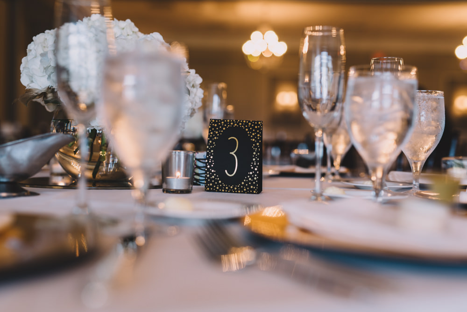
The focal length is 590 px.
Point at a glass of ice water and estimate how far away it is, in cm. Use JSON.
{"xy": [380, 116], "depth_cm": 70.0}
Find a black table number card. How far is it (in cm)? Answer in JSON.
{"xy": [234, 156], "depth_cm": 94.9}
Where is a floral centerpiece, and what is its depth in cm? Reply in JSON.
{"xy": [47, 77], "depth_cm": 92.7}
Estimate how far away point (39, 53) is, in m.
0.921
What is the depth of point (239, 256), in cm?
56.0
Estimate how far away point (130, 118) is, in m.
0.595
